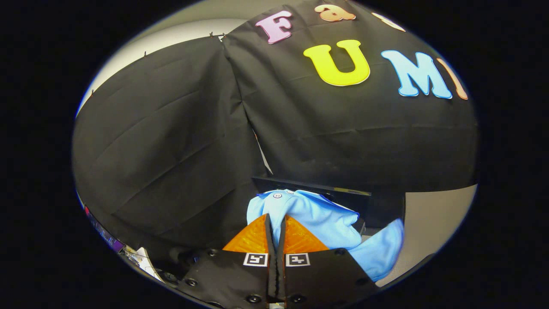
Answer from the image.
### From the camera's point of view, which is nearer: the dark flat-edged panel at <317, 189> or the surface at <216, 172>?
Options: the dark flat-edged panel at <317, 189> | the surface at <216, 172>
the dark flat-edged panel at <317, 189>

### The surface at <368, 177> and the surface at <333, 69>: which one is nearer to the camera?
Options: the surface at <368, 177> | the surface at <333, 69>
the surface at <333, 69>

### Next: the surface at <232, 182> or the surface at <185, 108>, which is closer to the camera?
Options: the surface at <185, 108> | the surface at <232, 182>
the surface at <185, 108>

### How far off is the surface at <386, 152> from whoever took this picture?
Options: 1374 mm | 2995 mm | 630 mm | 6529 mm
630 mm

### Checking: how far is the surface at <247, 100> from my camera right now?
Options: 825 mm | 376 mm
825 mm

